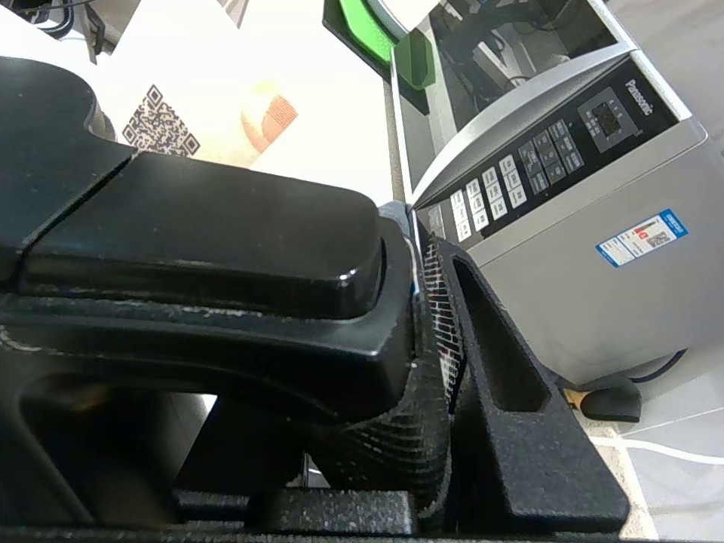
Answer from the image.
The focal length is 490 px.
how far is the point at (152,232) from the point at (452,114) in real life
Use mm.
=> around 566 millimetres
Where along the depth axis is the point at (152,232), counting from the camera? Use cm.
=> around 6.1 centimetres
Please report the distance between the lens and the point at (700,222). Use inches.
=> around 16.6 inches
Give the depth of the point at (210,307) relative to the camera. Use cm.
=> around 6.0 centimetres
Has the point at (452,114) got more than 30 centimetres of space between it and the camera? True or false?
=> true
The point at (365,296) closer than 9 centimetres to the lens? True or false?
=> true
